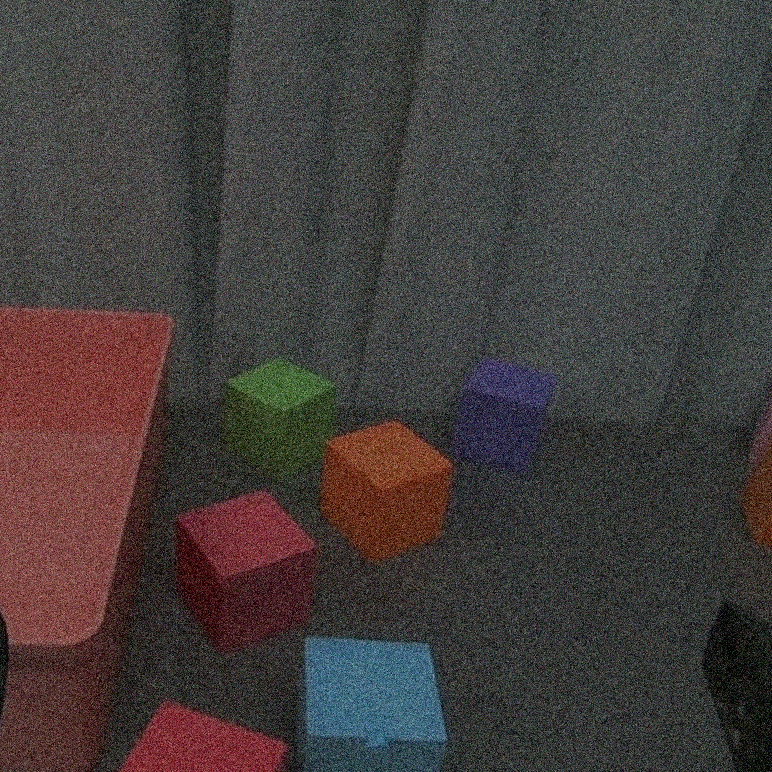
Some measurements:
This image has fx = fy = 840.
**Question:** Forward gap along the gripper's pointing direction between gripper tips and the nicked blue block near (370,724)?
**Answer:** About 18.3 cm.

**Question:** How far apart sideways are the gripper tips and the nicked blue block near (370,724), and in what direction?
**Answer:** 3.3 cm right.

